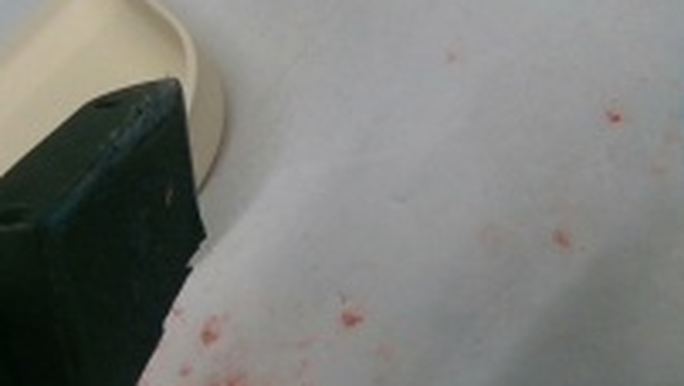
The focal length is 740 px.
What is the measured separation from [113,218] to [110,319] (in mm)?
12

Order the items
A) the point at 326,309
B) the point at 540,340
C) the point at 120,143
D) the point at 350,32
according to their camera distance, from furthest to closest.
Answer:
the point at 350,32 → the point at 326,309 → the point at 540,340 → the point at 120,143

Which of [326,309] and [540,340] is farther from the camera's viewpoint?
[326,309]

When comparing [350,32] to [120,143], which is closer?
[120,143]

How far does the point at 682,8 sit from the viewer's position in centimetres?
15.5

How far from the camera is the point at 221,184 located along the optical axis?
0.18m

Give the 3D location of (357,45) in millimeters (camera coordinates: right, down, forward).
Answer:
(4, -37, 186)

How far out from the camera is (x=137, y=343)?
94 millimetres

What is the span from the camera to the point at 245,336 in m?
0.16

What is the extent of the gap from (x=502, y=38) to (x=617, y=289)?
2.61 inches

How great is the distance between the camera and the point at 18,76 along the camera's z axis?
225 mm

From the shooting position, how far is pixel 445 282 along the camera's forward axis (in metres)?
0.15

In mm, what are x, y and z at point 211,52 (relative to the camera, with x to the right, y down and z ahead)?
(-35, -39, 204)

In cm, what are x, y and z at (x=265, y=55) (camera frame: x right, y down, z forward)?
(-1.9, -3.6, 19.6)

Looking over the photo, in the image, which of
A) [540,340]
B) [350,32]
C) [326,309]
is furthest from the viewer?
[350,32]

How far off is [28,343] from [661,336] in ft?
0.34

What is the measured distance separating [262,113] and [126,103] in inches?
3.31

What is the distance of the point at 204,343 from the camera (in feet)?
0.54

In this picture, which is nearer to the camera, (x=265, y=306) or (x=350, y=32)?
(x=265, y=306)

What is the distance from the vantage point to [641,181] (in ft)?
0.47

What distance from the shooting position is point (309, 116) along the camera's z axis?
181mm

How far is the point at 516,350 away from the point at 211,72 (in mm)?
99

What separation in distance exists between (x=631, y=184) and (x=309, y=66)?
0.09 metres
